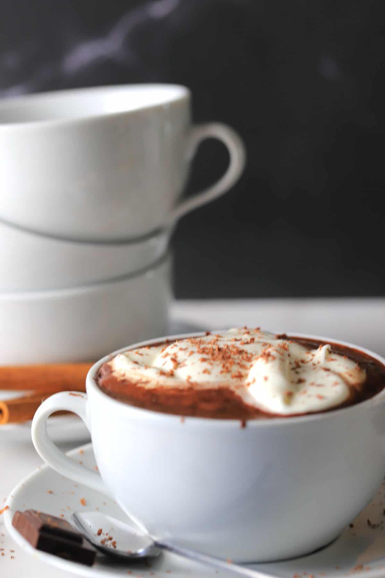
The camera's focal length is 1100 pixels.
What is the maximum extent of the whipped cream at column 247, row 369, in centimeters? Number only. 8.2
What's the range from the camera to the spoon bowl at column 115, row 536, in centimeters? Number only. 36.5
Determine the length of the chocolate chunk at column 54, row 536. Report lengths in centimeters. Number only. 2.8
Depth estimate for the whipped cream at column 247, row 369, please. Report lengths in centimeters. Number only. 36.2
